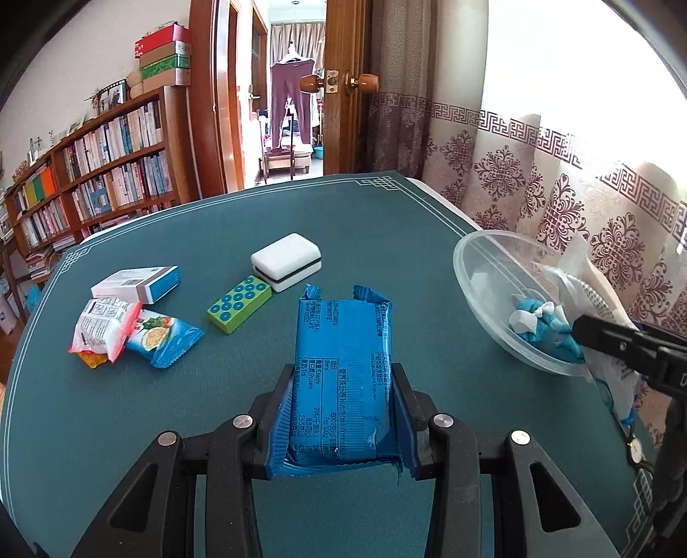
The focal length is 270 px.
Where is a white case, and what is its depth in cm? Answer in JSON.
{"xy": [287, 262], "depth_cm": 24.9}
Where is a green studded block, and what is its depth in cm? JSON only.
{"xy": [238, 309], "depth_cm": 22.0}
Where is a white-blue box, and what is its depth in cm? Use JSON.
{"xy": [138, 283], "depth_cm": 20.4}
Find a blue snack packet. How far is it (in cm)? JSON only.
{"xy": [344, 369], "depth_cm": 10.7}
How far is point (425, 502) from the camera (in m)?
0.128
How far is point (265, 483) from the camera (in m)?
0.135
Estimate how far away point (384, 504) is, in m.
0.129
